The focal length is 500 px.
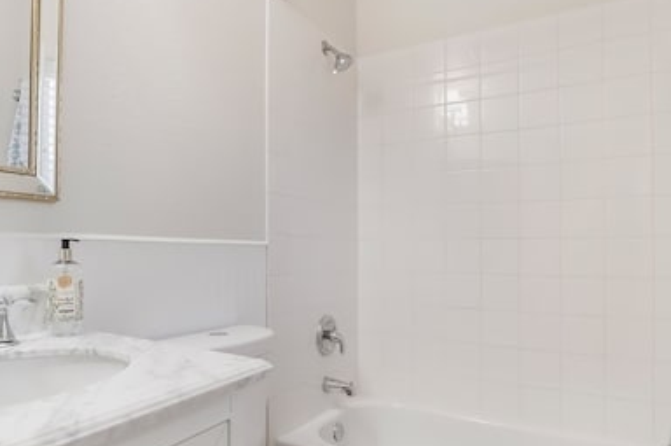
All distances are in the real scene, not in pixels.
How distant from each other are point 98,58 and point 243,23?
64 centimetres

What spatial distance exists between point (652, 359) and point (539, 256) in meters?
0.50

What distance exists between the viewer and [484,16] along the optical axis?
2.19m

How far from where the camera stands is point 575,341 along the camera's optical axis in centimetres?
199

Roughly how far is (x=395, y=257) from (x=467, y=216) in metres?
0.36

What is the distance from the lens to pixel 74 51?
3.63ft

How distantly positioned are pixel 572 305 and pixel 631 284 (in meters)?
0.20

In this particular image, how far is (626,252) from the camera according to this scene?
1.94m

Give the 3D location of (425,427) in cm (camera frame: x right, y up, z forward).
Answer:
(36, -85, 212)

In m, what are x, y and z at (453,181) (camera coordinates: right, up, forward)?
(0.49, 0.18, 2.21)

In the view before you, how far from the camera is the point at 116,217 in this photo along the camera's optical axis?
119cm

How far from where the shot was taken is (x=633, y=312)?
6.30 feet

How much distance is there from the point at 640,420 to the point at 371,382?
1.00 m

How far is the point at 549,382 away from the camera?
2.01 metres

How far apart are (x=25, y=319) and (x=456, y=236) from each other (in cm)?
170

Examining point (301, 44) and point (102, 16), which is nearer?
point (102, 16)

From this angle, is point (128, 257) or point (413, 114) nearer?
point (128, 257)

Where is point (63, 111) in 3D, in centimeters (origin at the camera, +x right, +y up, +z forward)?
(-62, 25, 107)

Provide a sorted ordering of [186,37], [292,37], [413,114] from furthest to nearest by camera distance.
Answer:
[413,114] > [292,37] > [186,37]

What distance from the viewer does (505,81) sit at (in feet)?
7.05

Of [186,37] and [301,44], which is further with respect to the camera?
[301,44]

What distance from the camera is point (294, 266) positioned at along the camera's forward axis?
1.88 meters

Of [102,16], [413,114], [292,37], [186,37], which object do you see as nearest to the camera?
[102,16]
